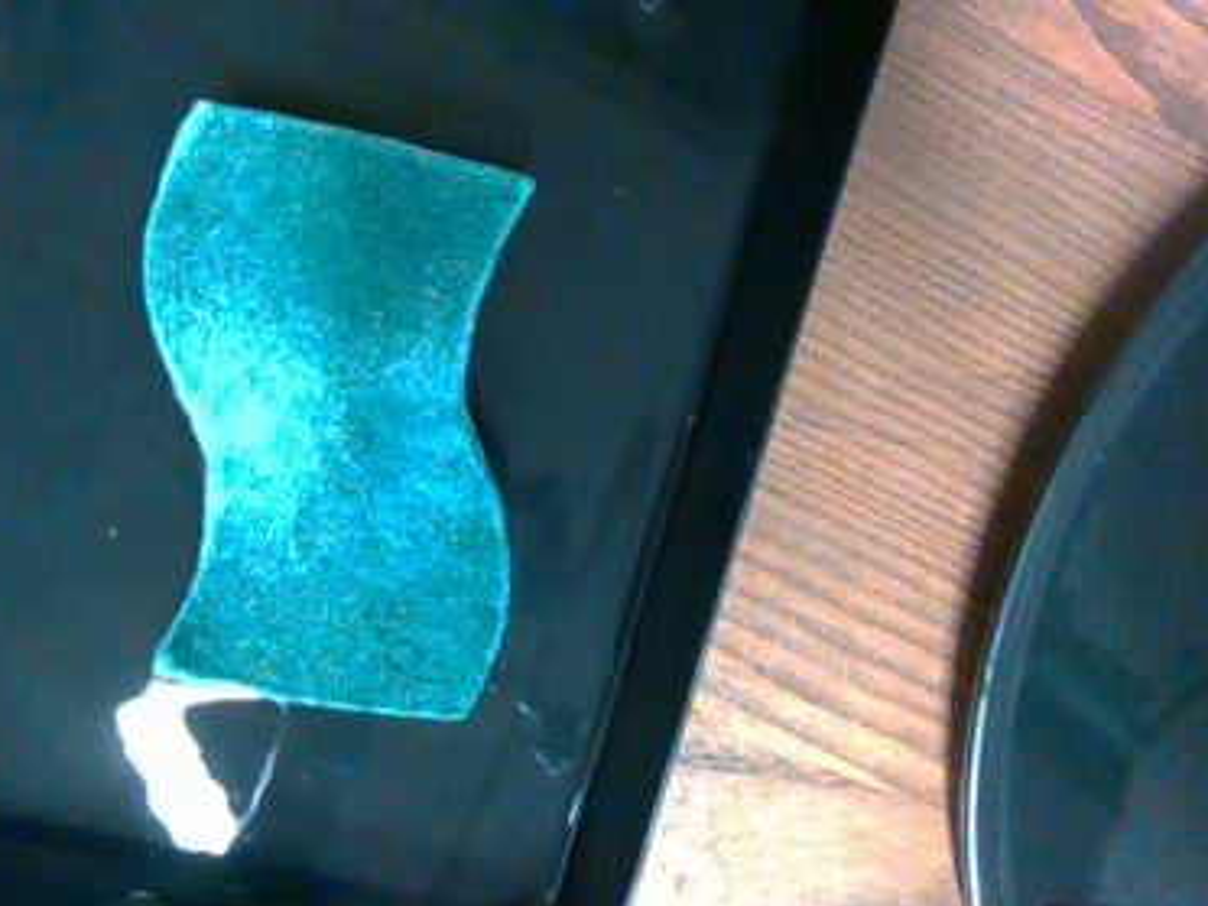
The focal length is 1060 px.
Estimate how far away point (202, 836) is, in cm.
24.6
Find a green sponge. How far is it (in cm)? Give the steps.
Location: (332, 228)
Edge pixels: (311, 702), (342, 131)
Size in the image = sqrt((342 - 311)^2 + (702 - 131)^2) = 572 px
Real size: about 11.2 cm
Distance = focal length * real size / size in the image = 1060 * 11.2 / 572 = 20.8 cm
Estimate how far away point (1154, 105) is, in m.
0.257
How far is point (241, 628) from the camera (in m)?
0.212
